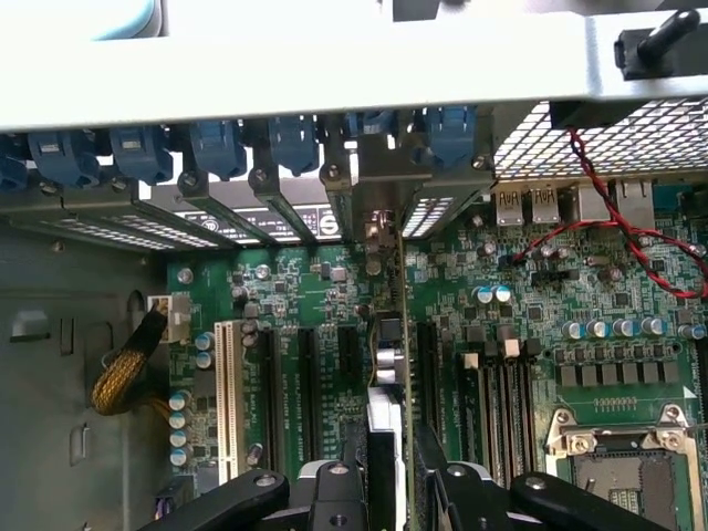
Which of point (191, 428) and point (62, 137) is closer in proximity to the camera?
point (62, 137)

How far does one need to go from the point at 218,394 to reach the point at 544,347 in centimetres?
16.8

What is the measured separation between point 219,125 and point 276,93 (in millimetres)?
34

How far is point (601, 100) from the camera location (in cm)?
8.2

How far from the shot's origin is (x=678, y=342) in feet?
0.734

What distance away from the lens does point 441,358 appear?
225 mm

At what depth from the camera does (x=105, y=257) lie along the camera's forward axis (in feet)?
0.627

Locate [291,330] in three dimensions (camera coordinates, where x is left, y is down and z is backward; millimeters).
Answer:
(32, 31, -229)

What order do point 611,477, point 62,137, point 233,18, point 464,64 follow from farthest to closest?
point 233,18
point 611,477
point 62,137
point 464,64

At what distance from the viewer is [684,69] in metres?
0.081

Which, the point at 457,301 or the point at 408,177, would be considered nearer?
the point at 408,177

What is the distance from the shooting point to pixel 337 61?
3.18 inches

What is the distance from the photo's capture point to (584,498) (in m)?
0.086

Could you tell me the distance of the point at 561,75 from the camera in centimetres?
8.0

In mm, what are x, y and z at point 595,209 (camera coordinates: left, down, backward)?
(-113, -29, -202)

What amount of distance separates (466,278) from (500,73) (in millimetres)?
157

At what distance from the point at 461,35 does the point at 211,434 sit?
21.4 cm

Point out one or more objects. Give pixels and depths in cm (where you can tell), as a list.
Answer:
- thin gpu (385,355)
- motherboard (498,266): 22.8 cm
